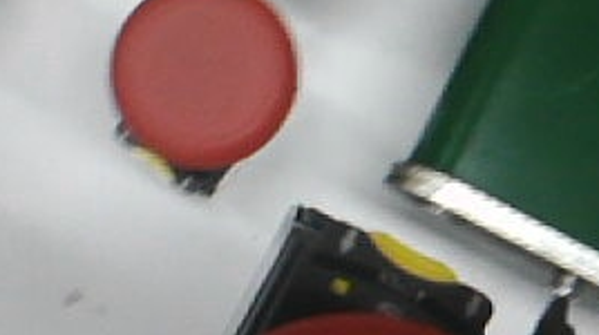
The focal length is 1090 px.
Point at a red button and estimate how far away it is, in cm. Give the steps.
Pixel: (204, 61)
Endpoints: (112, 74), (296, 74)
Apparent size = 296 − 112 = 184 px
Actual size ≈ 3.7 cm
Depth = focal length × actual size ÷ apparent size = 1090 × 3.7 ÷ 184 = 21.9 cm
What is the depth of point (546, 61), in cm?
23.7
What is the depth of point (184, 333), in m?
0.292
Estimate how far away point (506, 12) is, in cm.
23.8
